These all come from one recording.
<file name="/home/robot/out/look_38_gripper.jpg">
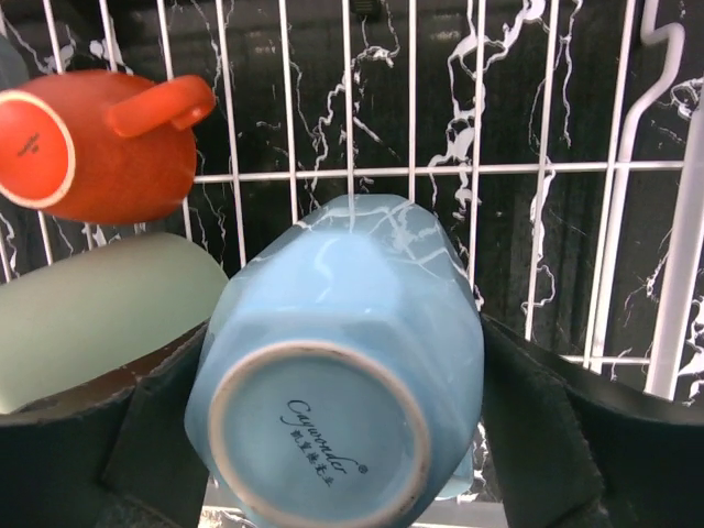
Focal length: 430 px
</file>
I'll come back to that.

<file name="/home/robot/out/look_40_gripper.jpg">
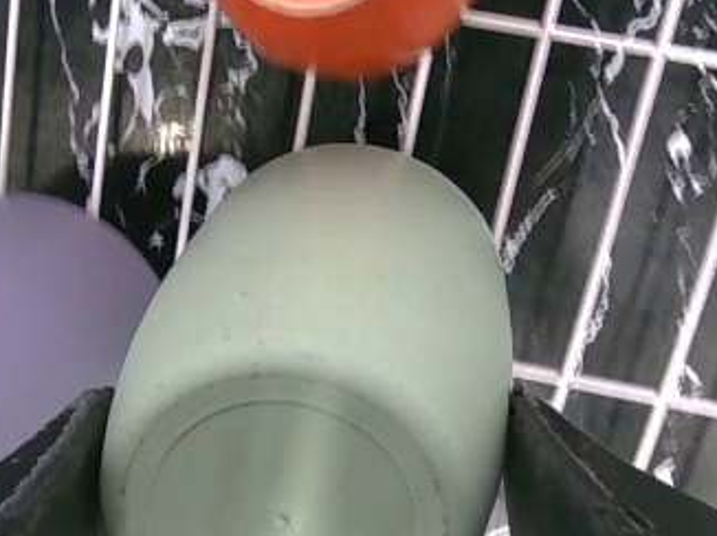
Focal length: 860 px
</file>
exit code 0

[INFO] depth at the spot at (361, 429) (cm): 10.8
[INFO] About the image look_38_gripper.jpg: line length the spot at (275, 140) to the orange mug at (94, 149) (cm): 10.0
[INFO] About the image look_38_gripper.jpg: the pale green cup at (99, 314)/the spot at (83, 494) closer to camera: spot at (83, 494)
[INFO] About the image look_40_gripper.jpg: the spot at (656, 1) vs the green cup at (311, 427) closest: green cup at (311, 427)
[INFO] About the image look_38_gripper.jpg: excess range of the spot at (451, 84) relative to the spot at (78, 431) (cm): 14.6
